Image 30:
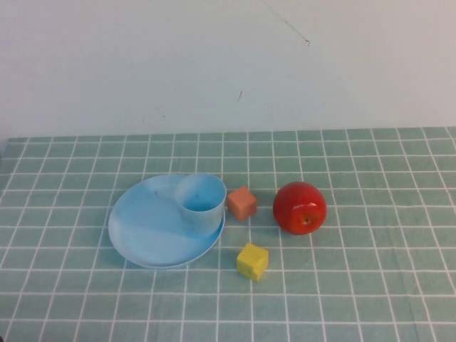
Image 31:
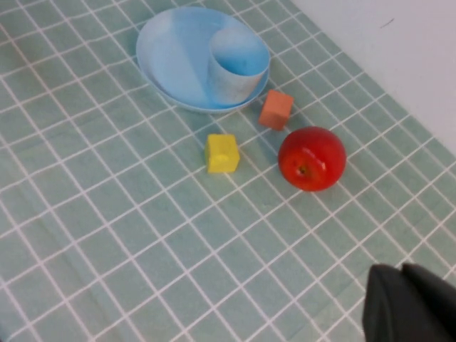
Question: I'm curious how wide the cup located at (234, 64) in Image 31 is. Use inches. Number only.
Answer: 3.1

